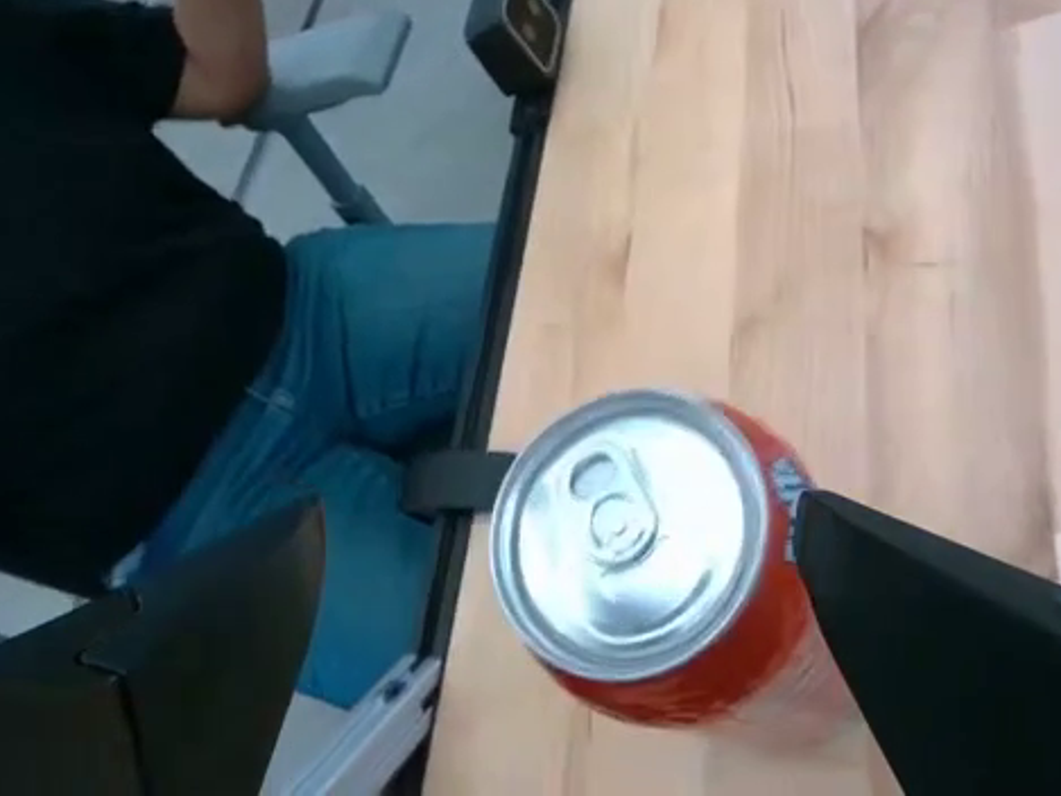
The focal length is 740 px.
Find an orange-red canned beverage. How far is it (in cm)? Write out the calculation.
Position in the image: (645, 573)
Edges: (623, 395), (690, 725)
Apparent size = sqrt((690 - 623)^2 + (725 - 395)^2) = 337 px
Physical size ≈ 6.0 cm
Distance = focal length * physical size / apparent size = 740 * 6.0 / 337 = 13.2 cm
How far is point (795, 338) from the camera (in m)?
0.26
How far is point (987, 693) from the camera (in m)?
0.07
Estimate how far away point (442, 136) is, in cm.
182.2
